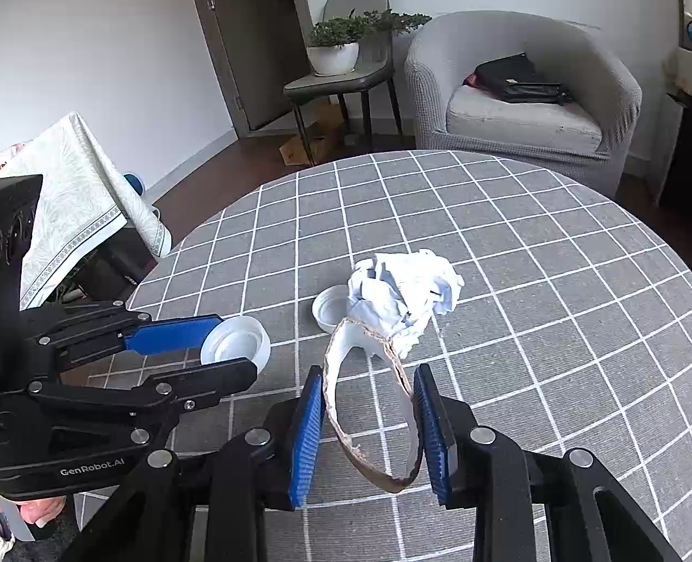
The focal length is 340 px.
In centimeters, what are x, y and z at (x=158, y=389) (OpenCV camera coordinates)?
(-7.7, 4.3, 11.6)

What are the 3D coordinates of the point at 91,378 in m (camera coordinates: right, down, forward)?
(-0.210, 0.077, 0.206)

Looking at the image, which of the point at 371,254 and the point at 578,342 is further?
the point at 371,254

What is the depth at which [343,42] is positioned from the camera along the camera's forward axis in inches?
41.47

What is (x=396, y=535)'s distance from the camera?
110 millimetres

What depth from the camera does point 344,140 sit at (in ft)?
5.502

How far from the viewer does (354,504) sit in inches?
4.88

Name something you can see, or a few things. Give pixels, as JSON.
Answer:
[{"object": "cardboard ring", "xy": [373, 409]}]

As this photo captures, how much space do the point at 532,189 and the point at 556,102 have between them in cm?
91.7

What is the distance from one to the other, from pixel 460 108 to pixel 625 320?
2.914 ft

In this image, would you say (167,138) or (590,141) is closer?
(590,141)

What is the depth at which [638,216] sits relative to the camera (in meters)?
0.887

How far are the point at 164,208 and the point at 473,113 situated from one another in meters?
1.678

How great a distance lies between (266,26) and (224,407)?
2.771 meters

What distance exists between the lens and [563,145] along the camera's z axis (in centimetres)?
74.5

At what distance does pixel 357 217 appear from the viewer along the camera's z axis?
26.9 centimetres

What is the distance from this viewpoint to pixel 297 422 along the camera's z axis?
88 millimetres

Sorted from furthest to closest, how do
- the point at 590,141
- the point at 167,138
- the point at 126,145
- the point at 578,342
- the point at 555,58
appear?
the point at 167,138 > the point at 126,145 > the point at 555,58 > the point at 590,141 > the point at 578,342
